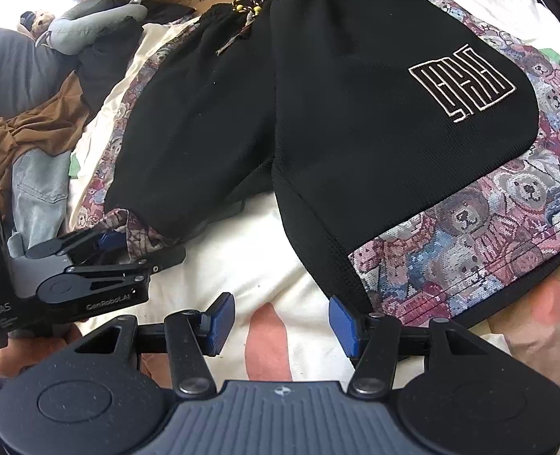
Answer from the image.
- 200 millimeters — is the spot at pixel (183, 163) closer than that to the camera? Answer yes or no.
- no
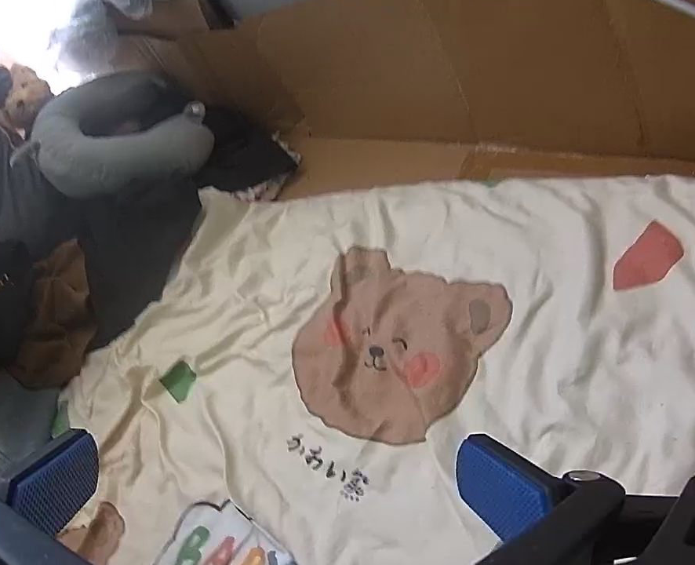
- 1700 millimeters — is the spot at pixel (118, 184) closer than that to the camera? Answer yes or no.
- yes
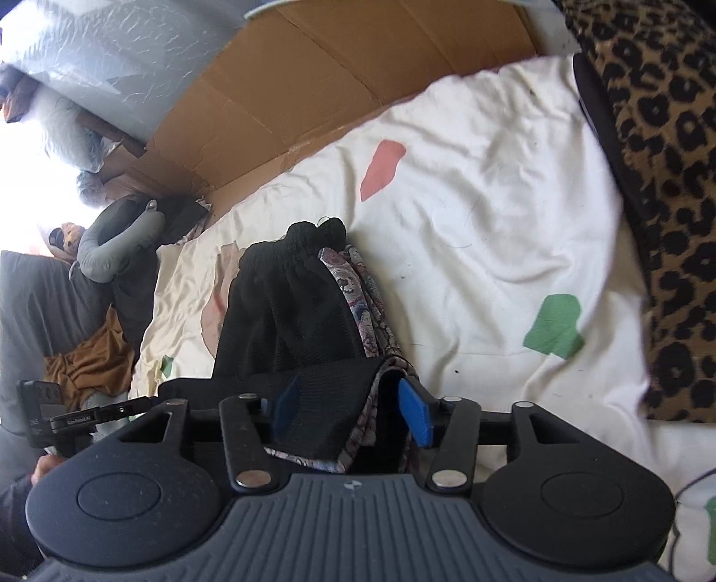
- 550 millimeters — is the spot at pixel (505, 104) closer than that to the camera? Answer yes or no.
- yes
